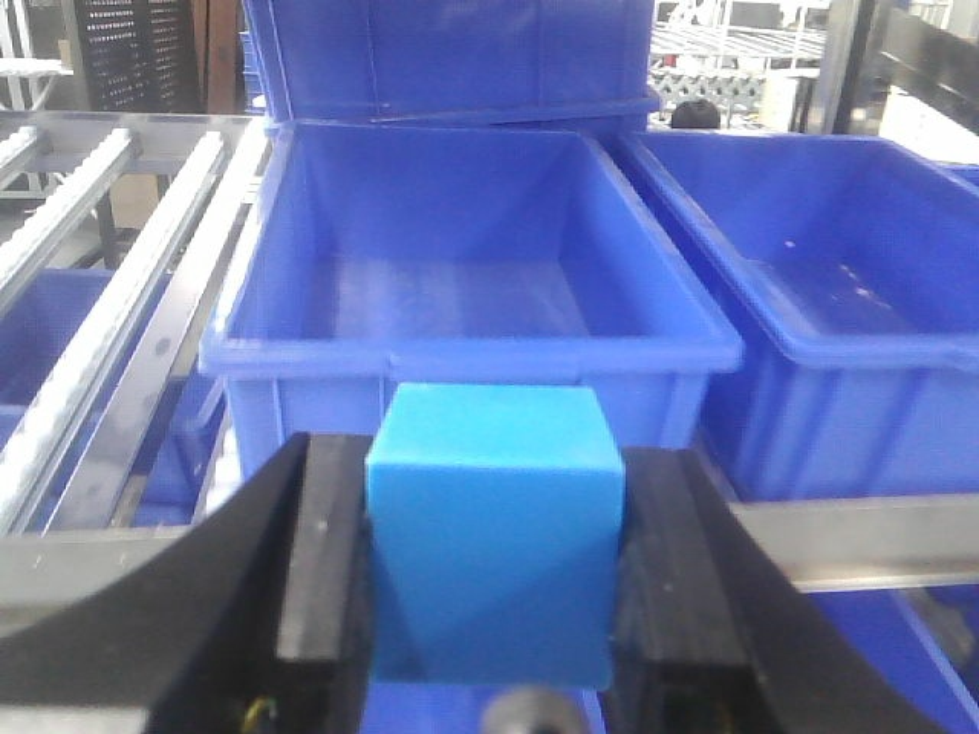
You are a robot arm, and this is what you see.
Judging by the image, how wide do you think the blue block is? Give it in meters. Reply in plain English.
0.033 m
